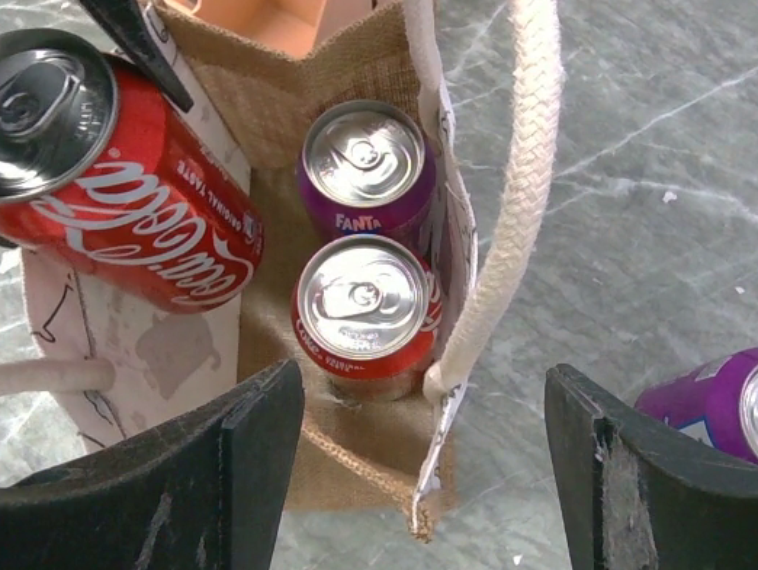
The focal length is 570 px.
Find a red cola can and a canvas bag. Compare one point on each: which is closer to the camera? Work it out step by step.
Red cola can: at (90, 173), depth ≈ 15.7 cm
Canvas bag: at (368, 442), depth ≈ 32.8 cm
Compare the depths: 15.7 < 32.8
Closer: red cola can
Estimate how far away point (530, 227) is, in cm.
12.8
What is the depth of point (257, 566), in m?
0.111
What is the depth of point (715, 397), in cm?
24.6
